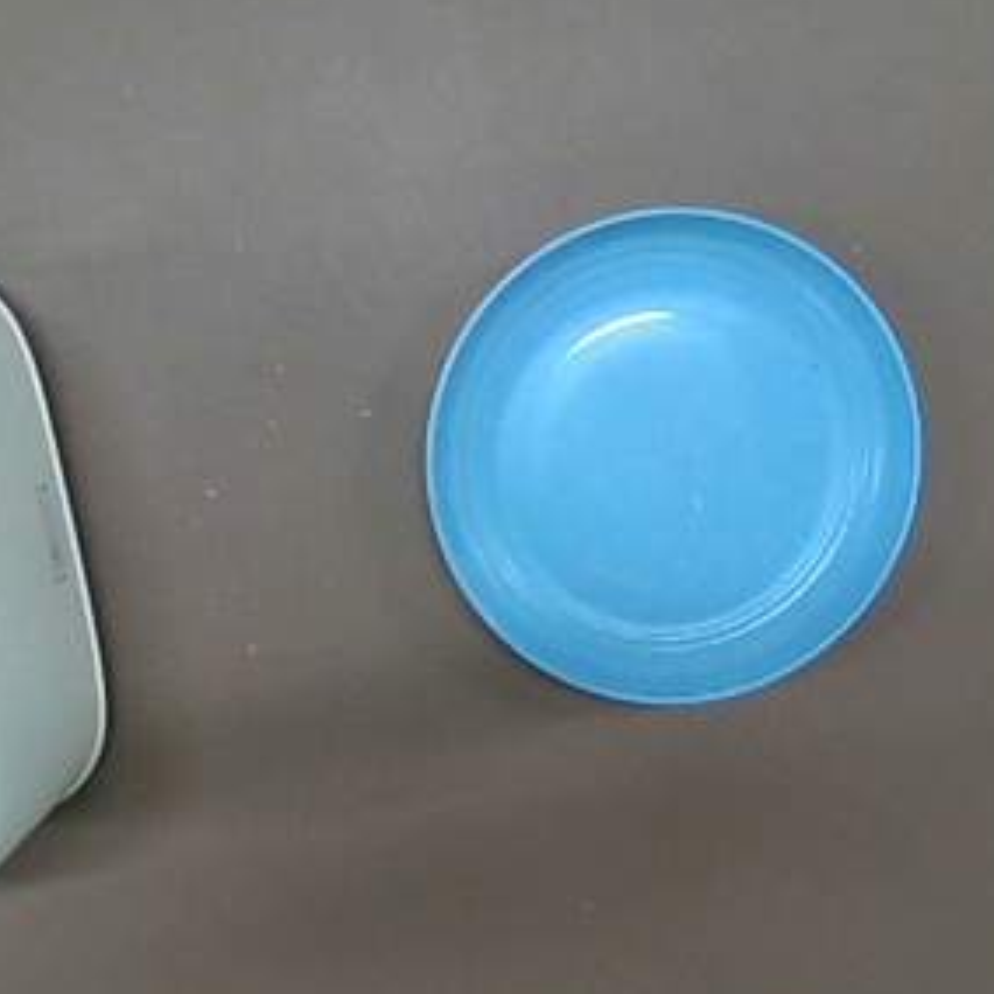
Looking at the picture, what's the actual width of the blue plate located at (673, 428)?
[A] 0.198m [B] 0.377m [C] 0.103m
A
